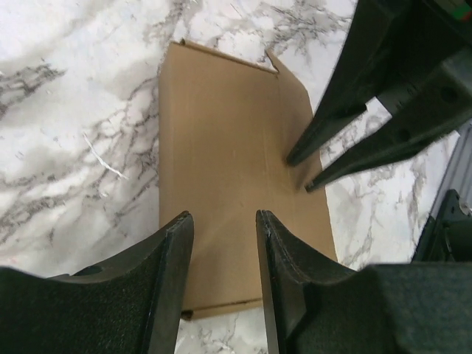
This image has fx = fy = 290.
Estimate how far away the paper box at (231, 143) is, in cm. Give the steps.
Physical size: about 17.7 cm
Endpoints: (217, 52), (258, 306)
Size in pixels = sqrt((258 - 217)^2 + (306 - 52)^2) = 257 px
Distance = focal length * physical size / size in pixels = 290 * 17.7 / 257 = 20.0 cm
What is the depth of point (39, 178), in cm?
18.0
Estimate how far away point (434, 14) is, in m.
0.117
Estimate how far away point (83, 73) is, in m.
0.210
